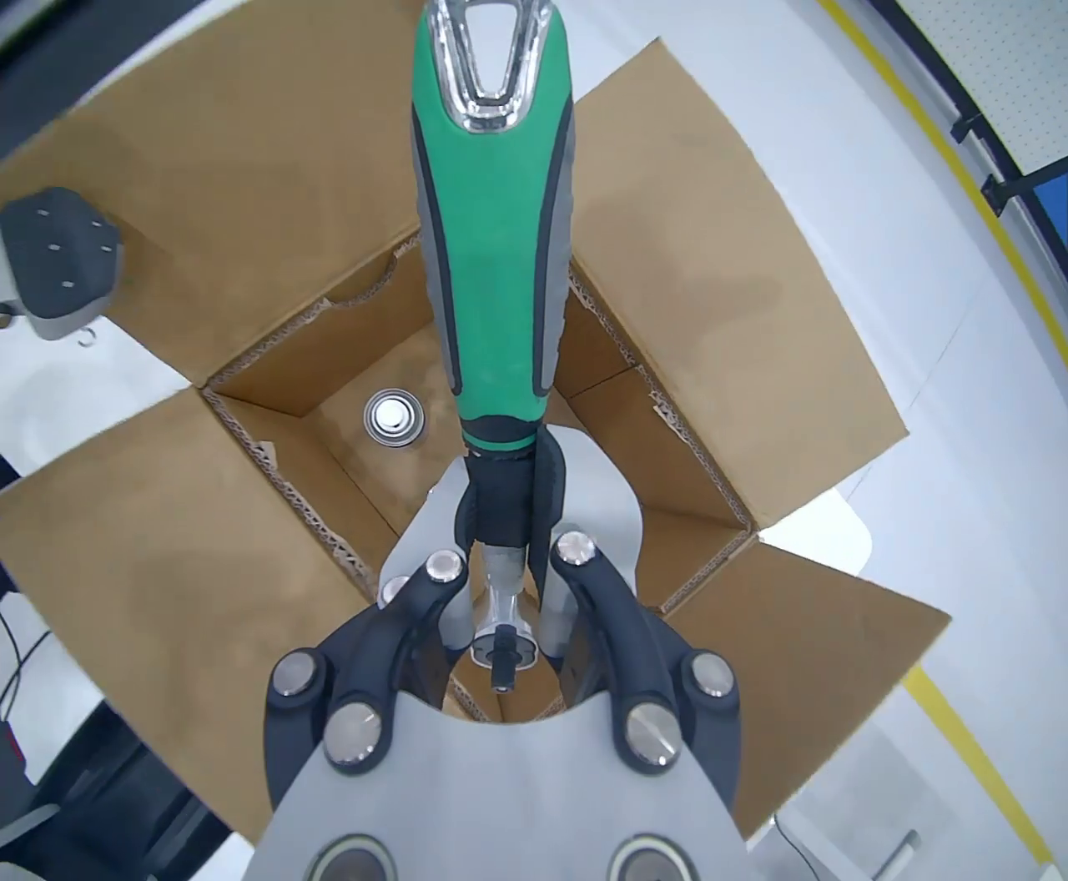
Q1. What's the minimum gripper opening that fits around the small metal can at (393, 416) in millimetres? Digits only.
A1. 44

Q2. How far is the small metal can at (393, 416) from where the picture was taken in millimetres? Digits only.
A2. 292

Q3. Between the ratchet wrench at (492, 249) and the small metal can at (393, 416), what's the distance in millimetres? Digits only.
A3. 238

